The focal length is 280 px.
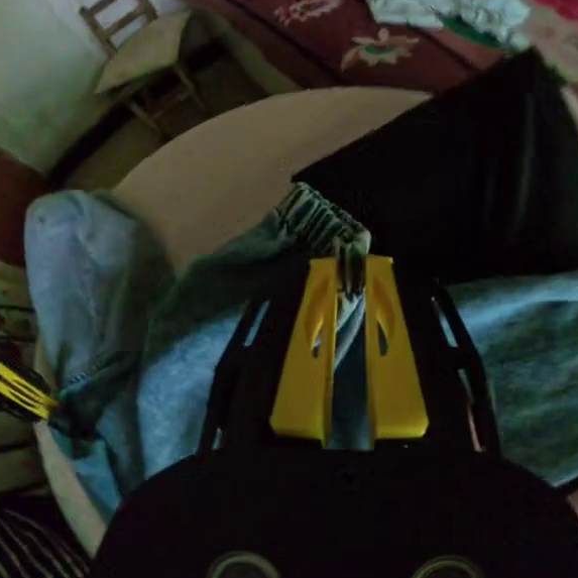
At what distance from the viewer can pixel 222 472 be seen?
5.2cm

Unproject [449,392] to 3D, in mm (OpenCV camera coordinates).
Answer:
(40, 28, 63)

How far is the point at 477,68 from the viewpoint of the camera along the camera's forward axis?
0.376 m

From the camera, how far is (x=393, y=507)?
0.135 ft

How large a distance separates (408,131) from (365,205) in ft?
0.279

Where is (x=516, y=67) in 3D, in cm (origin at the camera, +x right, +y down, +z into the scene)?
(23.0, -23.5, 17.4)

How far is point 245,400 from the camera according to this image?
72 millimetres

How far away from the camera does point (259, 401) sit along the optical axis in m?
0.071

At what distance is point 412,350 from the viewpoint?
75 mm

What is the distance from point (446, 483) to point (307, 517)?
0.027m

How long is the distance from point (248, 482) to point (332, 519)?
0.018 m

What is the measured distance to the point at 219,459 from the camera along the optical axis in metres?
0.055

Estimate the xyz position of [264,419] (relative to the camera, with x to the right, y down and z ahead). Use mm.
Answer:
(-7, 32, 68)

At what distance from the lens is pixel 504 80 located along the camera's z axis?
0.185 m

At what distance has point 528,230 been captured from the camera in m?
0.193

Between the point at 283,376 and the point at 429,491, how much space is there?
1.78 inches

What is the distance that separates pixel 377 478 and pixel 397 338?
0.042m
